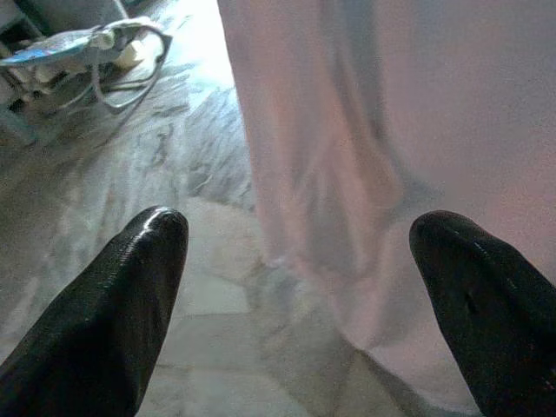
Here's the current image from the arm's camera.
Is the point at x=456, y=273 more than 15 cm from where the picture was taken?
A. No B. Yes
A
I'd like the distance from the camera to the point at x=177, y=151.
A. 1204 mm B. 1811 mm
A
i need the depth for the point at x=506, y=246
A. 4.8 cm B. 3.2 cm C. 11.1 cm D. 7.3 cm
D
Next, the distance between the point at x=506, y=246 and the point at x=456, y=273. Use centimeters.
1.2 cm
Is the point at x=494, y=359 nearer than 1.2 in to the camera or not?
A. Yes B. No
B
